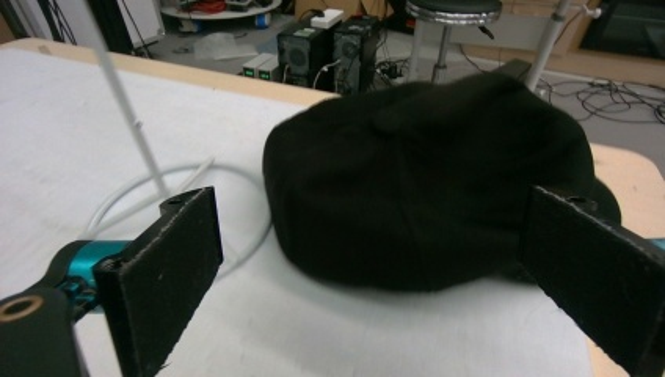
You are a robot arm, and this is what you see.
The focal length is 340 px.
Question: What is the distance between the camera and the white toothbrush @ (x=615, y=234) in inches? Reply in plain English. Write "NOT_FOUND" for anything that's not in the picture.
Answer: NOT_FOUND

Question: how about the cap @ (x=427, y=181), is it farther than 5 inches from the camera
Reply YES or NO. Write "NOT_FOUND" for anything that's not in the picture.
Answer: YES.

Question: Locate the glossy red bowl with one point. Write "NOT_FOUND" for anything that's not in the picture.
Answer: NOT_FOUND

